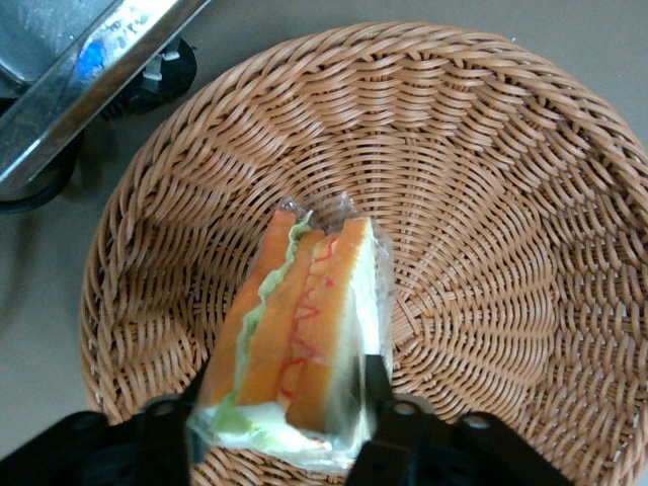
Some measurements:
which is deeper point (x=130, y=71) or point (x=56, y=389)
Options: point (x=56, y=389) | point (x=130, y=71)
point (x=56, y=389)
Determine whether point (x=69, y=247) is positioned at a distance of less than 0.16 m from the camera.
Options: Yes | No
No
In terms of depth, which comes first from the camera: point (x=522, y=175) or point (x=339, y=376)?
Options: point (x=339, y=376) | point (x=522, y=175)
point (x=339, y=376)
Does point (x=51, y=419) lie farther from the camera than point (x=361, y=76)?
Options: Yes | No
Yes
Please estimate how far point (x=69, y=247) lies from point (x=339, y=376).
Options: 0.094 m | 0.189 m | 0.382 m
0.189 m
